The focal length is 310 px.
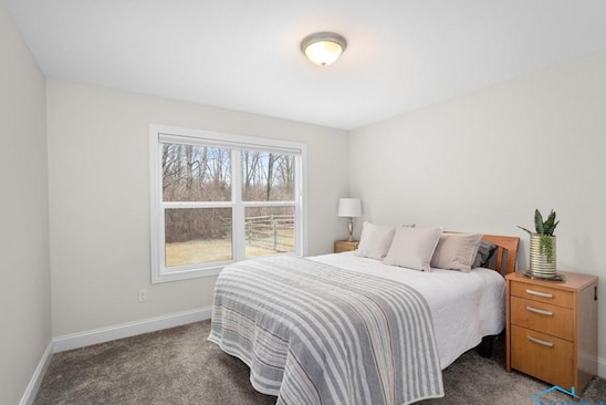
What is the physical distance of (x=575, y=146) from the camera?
2.46 m

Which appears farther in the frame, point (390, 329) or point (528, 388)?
point (528, 388)

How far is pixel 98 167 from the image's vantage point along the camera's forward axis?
2867mm

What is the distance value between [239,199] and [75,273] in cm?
178

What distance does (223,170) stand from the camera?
3.71m

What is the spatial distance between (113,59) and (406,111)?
3067mm

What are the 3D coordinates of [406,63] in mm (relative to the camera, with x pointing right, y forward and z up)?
(841, 2519, 1130)

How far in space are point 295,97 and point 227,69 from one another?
2.96 ft

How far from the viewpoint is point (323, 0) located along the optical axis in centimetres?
173

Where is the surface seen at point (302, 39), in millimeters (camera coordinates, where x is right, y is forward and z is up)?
(-4, 2127, 1129)

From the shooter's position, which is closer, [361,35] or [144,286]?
[361,35]

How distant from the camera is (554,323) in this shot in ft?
6.97

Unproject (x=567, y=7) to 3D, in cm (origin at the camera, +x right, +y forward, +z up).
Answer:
(154, 182, 114)

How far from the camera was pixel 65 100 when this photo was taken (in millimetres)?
2714

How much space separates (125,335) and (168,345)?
53cm

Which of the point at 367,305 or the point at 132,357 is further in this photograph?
the point at 132,357

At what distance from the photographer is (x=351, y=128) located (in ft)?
15.0

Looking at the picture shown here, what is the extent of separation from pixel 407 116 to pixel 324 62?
1.97m

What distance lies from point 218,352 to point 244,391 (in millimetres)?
667

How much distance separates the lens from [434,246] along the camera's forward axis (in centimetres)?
276

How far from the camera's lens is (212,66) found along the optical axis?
2531 millimetres

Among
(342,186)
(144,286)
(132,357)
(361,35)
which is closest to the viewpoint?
(361,35)

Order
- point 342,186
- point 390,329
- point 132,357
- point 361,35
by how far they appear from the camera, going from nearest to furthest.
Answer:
point 390,329
point 361,35
point 132,357
point 342,186
